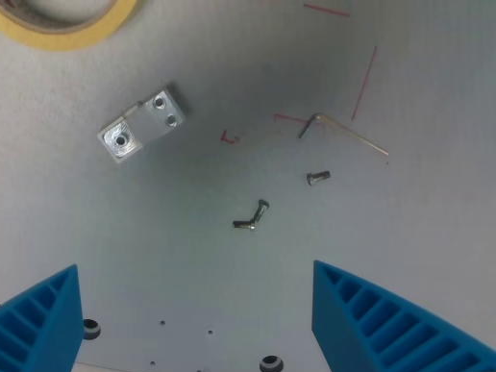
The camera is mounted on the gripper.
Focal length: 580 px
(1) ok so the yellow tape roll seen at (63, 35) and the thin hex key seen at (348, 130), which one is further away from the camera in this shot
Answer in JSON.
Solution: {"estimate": "thin hex key"}
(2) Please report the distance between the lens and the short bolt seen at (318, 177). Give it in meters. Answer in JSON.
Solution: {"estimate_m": 0.382}
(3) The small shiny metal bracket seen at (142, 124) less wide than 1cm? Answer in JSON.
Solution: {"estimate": false}
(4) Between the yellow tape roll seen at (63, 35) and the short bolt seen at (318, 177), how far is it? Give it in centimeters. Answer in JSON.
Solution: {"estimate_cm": 18.1}
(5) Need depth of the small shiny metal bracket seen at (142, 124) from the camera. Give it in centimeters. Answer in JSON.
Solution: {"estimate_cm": 34.6}
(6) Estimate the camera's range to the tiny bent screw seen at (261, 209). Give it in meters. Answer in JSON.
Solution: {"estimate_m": 0.390}
